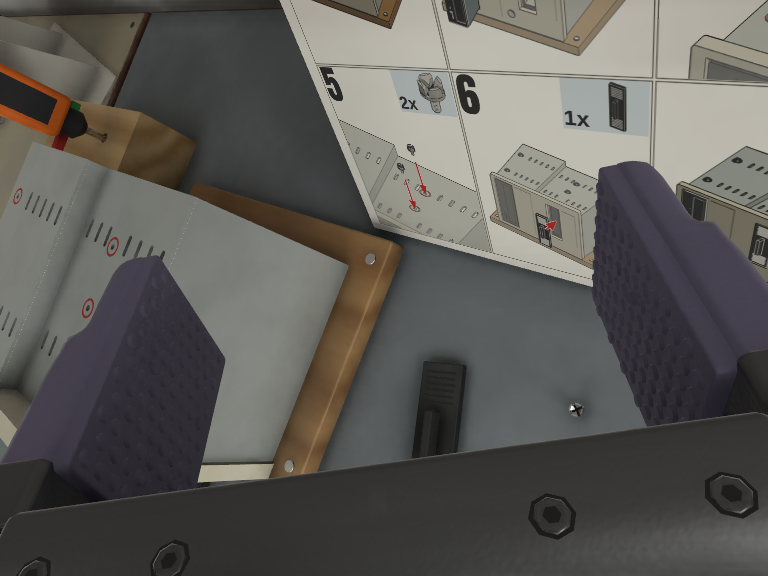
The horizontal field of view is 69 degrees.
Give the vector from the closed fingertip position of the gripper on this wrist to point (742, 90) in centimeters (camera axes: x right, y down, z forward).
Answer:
(13.4, -7.1, 8.0)

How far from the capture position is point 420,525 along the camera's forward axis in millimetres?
61

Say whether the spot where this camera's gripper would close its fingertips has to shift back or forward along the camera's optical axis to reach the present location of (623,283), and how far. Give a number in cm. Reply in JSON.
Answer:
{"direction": "back", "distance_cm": 2.3}

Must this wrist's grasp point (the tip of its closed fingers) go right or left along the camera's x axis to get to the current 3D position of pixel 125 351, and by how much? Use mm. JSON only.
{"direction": "left", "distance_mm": 50}

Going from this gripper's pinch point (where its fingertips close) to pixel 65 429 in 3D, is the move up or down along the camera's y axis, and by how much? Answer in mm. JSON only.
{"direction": "down", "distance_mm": 26}

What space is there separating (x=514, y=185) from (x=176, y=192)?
0.196m

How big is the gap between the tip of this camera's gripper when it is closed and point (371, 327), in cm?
29.8

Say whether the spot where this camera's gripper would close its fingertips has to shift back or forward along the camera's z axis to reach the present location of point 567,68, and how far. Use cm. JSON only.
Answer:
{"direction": "forward", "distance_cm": 11.6}

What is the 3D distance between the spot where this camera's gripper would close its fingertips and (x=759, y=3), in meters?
0.166

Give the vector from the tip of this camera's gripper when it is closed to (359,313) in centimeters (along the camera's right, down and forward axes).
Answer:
(-1.9, 2.2, 28.8)

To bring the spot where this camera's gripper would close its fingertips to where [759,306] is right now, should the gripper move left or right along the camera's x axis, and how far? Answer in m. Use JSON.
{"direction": "right", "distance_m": 0.053}

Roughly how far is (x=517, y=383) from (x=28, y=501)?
31.0 cm

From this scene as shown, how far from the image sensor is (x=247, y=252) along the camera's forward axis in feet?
1.173

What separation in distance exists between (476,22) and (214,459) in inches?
12.40

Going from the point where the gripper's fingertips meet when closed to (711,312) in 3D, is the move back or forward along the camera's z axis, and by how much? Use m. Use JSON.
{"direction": "back", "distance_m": 0.051}

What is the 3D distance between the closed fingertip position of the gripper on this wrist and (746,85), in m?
0.171

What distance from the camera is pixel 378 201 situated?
41.6cm

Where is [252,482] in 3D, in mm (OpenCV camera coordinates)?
(-16, 24, 70)

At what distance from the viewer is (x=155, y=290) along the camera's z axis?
0.121 metres

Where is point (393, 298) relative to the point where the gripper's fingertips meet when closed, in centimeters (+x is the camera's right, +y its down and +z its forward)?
(0.7, 1.1, 29.6)
